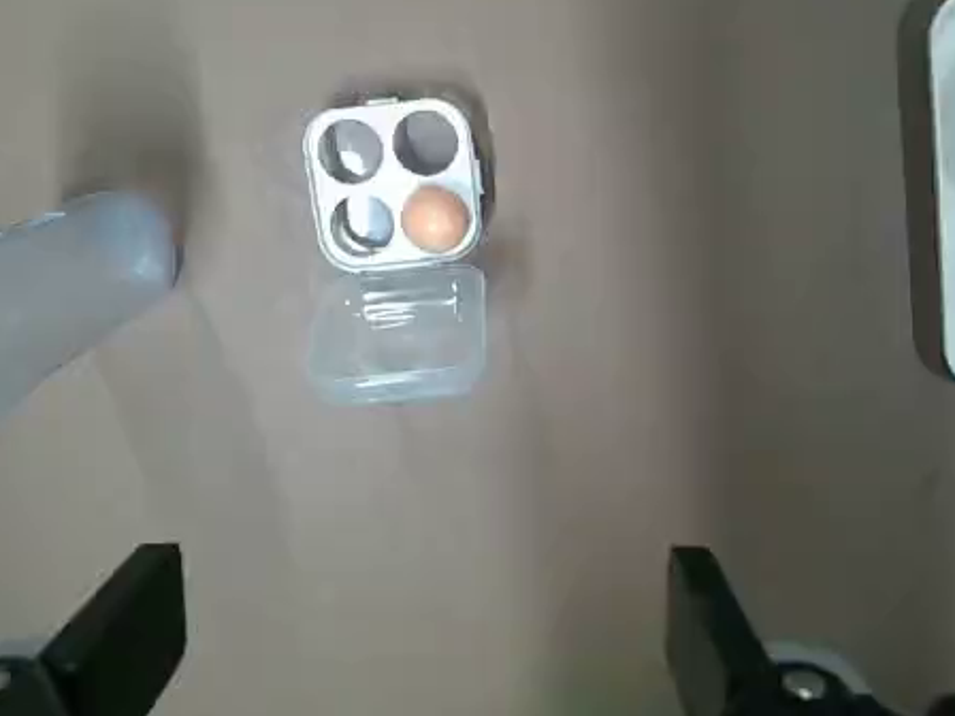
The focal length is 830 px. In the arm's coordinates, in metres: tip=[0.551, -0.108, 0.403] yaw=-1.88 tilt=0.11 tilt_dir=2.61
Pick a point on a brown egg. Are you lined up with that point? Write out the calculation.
Brown egg: at (435, 220)
Spot straight below the gripper: (487, 226)
Gap right in the picture ≈ -0.029 m
Gap up in the picture ≈ 0.013 m
Picture right, in the arm's axes = (cos(yaw), sin(yaw)) = (cos(-1.88), sin(-1.88)) = (-0.304, -0.953)
Picture up, in the arm's axes = (-sin(yaw), cos(yaw)) = (0.953, -0.304)
Move = gap right * picture right + gap up * picture up = -0.029 * (-0.304, -0.953) + 0.013 * (0.953, -0.304) = (0.021, 0.024) m
Target = tip + move = (0.551, -0.108) + (0.021, 0.024) = (0.572, -0.084) m
Distance to move = sqrt(0.021^2 + 0.024^2) = 0.032 m
Lined up (within 0.02 m)? 0.032 >= 0.02, so no
